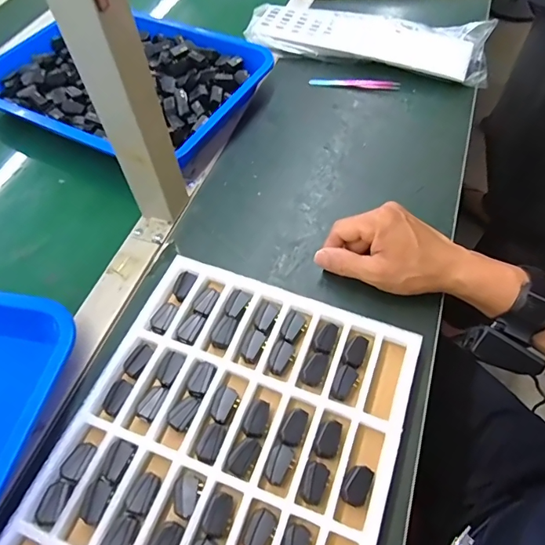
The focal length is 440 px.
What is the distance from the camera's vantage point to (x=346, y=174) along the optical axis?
20.94 inches

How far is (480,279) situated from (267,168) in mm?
282

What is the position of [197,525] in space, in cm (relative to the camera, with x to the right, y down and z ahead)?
(-5.3, 18.0, 32.2)

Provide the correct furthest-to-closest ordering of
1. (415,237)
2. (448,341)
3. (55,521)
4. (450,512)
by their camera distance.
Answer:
(448,341) → (450,512) → (415,237) → (55,521)

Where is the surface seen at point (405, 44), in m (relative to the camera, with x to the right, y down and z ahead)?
(0.195, -0.336, 0.625)

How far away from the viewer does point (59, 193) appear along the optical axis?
54.3cm

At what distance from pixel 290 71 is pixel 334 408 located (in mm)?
501

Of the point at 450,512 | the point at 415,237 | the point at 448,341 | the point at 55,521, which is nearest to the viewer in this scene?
the point at 55,521

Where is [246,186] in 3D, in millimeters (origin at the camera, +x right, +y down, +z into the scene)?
(-31, -105, 531)

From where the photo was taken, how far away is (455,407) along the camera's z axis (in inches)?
21.89

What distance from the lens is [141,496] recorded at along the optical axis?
340mm

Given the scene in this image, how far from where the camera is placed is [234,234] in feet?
1.606

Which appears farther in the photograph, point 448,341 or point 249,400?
point 448,341

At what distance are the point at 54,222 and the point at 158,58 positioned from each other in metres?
0.284

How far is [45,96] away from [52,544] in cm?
53.1

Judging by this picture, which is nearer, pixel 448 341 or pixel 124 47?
pixel 124 47

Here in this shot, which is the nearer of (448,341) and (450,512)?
(450,512)

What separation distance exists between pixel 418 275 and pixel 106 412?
0.969 ft

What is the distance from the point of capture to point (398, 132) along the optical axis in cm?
56.7

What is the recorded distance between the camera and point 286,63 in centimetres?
65.6

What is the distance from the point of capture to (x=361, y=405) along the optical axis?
36.4cm

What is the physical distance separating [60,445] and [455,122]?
56.9 cm

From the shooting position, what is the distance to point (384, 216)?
1.301 feet
